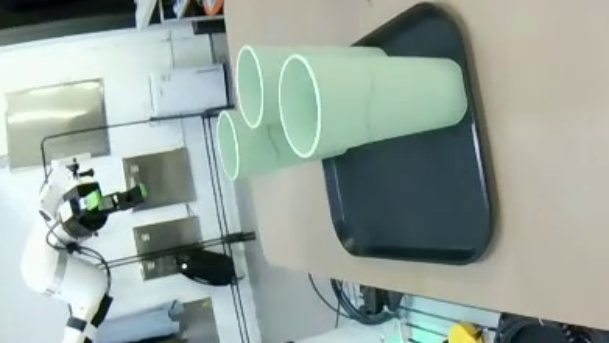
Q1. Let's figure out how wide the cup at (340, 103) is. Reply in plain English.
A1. To fit around the cup at (340, 103), the fingers should spread 2.8 inches.

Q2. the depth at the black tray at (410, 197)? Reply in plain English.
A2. The depth of the black tray at (410, 197) is 24.8 inches.

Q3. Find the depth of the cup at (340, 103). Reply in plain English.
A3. The cup at (340, 103) sits 17.2 inches from the camera.

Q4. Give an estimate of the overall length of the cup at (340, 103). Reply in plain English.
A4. Based on the photo, the length of the cup at (340, 103) is estimated at 6.7 inches.

